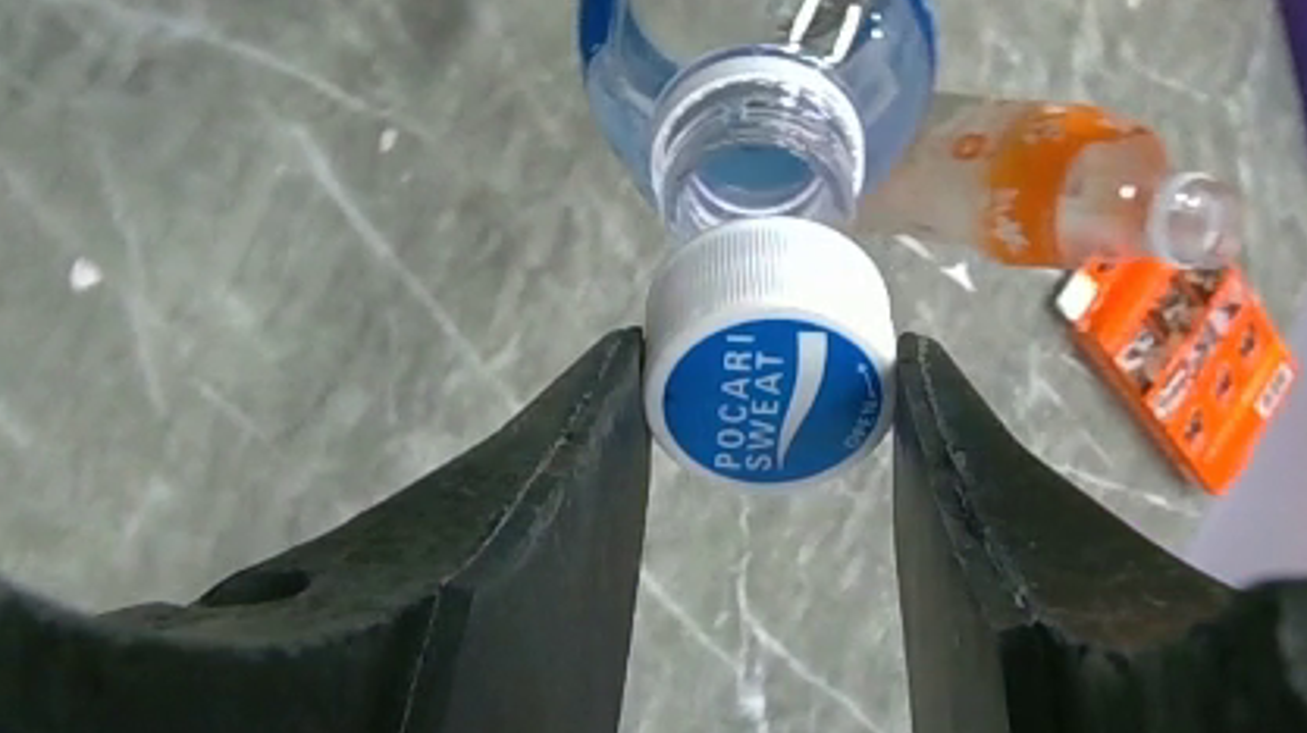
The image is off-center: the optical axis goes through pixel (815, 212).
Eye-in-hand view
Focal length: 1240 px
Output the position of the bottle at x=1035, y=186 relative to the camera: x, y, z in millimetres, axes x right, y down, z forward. (72, -8, 398)
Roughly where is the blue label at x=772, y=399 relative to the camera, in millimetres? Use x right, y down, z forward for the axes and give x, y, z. (-5, 21, 140)
